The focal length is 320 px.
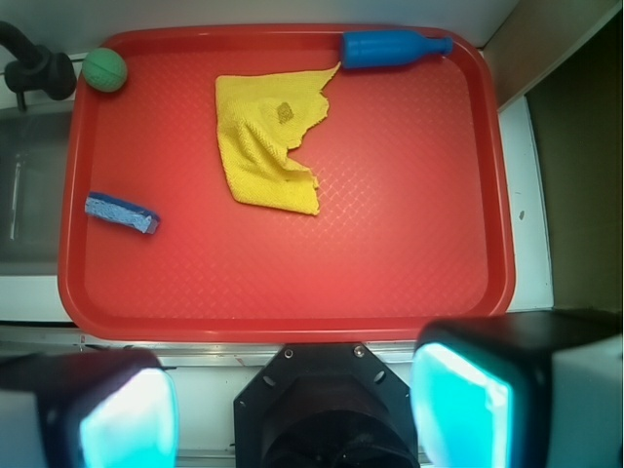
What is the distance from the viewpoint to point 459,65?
305 millimetres

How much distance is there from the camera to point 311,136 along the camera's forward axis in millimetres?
299

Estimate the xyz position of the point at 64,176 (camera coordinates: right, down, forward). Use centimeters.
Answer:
(-23.1, -6.2, 30.7)

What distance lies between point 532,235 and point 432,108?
155 mm

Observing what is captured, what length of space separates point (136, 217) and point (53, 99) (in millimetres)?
177

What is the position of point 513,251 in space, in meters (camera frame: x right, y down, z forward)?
(0.195, 0.011, 0.279)

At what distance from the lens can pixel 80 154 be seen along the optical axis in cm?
29.1

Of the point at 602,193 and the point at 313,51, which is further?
the point at 313,51

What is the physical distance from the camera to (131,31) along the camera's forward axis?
1.007 feet

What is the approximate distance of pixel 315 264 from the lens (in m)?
0.288

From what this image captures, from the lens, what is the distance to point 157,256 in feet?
0.956

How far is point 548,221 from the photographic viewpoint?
295 mm

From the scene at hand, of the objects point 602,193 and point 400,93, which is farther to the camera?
point 400,93

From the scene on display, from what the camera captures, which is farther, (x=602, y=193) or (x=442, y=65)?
(x=442, y=65)

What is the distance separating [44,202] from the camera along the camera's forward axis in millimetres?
305

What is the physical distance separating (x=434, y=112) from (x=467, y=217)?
10.5cm

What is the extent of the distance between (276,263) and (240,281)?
3.6cm

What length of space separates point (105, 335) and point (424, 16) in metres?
0.417

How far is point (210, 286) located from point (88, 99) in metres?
0.218

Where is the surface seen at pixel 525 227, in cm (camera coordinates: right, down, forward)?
(21.8, -1.1, 29.6)

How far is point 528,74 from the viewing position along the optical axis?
0.256 m
